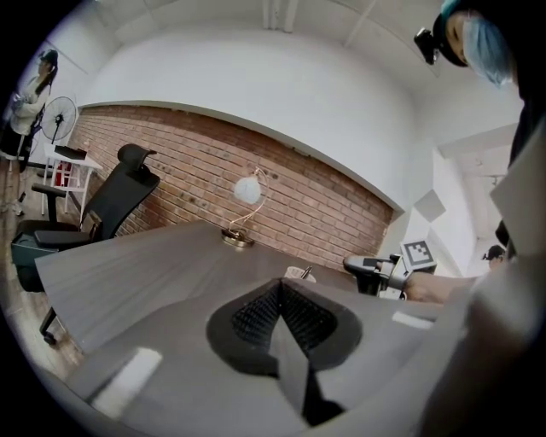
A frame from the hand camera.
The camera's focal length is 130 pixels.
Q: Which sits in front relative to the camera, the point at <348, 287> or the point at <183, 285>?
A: the point at <183, 285>
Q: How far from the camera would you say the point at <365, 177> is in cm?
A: approximately 72.4 cm
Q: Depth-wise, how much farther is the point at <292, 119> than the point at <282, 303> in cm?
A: approximately 56.1 cm
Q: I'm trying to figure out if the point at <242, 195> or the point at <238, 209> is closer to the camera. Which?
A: the point at <242, 195>
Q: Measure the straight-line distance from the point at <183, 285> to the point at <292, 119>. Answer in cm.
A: approximately 91.0 cm
